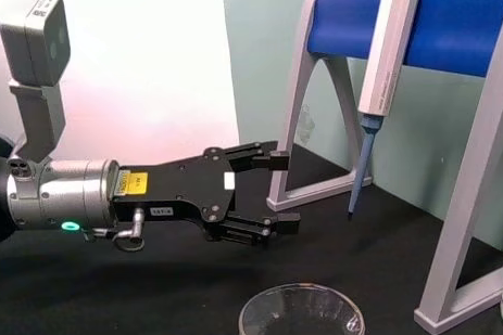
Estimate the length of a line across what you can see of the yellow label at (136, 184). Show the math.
Real size ≈ 2.2 cm
Edges: (119, 183), (146, 185)
Apparent size = √((146 - 119)² + (185 - 183)²) = 27 px
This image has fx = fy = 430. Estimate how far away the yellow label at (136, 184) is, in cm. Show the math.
Depth = focal length · real size / apparent size = 430 · 2.2 / 27 = 35.0 cm
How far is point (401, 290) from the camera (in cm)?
41.5
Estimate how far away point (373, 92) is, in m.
0.38
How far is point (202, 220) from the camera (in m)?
0.33
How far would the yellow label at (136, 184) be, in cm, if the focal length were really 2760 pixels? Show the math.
Depth = focal length · real size / apparent size = 2760 · 2.2 / 27 = 224.9 cm
